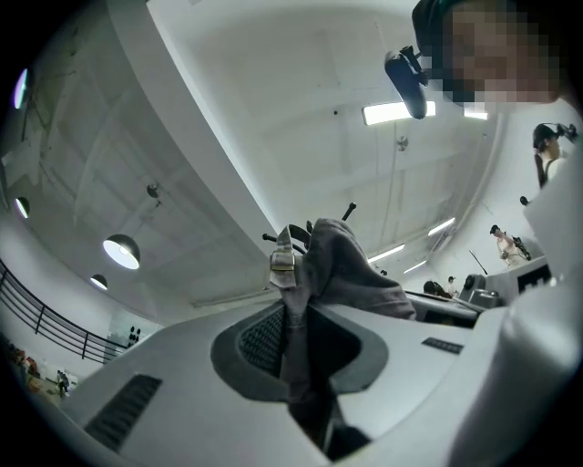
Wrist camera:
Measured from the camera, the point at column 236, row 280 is 400 centimeters away.
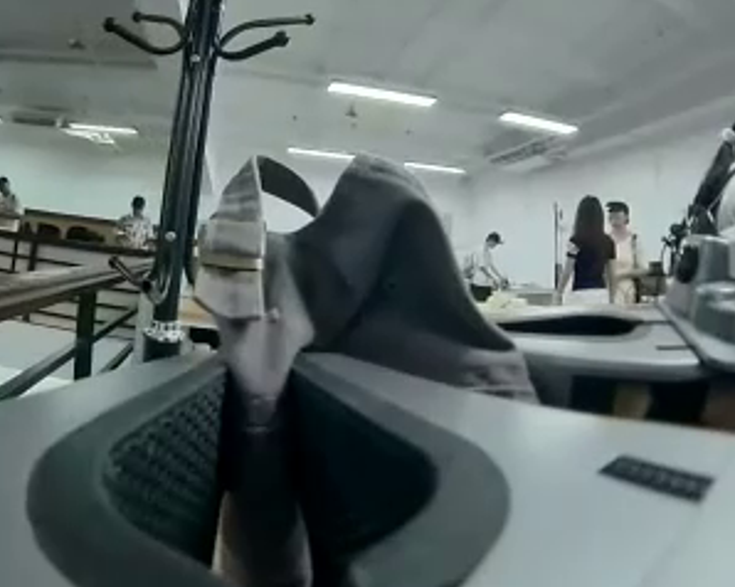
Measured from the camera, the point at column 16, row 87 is 316 centimeters away.
